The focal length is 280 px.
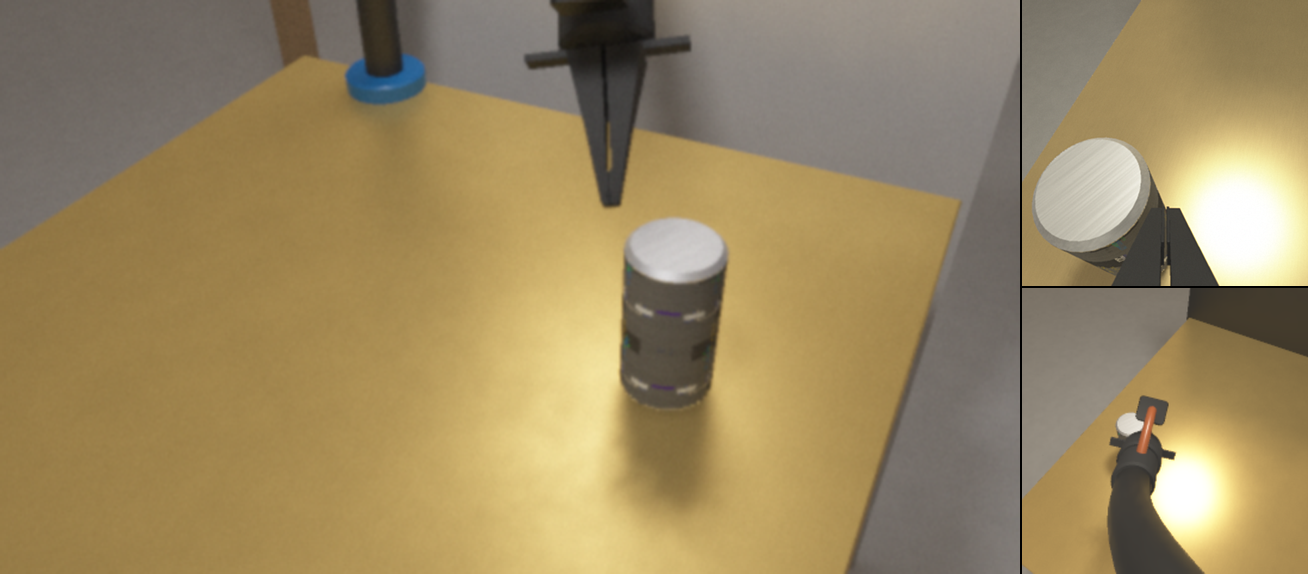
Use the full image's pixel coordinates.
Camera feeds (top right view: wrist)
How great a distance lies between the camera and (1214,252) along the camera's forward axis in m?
0.233

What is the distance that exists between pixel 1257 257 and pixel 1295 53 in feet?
0.828

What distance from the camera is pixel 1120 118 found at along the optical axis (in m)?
0.331

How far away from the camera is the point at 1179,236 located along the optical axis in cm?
9.5

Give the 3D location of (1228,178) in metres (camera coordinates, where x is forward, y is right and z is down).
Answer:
(0.267, 0.061, 0.034)

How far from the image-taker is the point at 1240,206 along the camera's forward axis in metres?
0.251

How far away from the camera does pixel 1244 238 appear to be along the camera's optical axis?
23.5 cm

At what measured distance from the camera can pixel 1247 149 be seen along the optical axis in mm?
281

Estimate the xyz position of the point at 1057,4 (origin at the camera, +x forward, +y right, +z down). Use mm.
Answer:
(2121, -828, -1062)

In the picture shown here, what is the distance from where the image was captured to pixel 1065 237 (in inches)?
5.21

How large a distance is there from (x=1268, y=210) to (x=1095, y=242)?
16.9cm

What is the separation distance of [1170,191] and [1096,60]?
156.8 centimetres

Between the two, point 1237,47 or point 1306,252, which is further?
point 1237,47

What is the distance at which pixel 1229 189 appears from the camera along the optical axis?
261 millimetres

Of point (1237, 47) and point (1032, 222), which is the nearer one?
point (1032, 222)

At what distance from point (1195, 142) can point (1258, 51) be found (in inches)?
6.18

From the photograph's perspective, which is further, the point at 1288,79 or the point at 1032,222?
the point at 1288,79
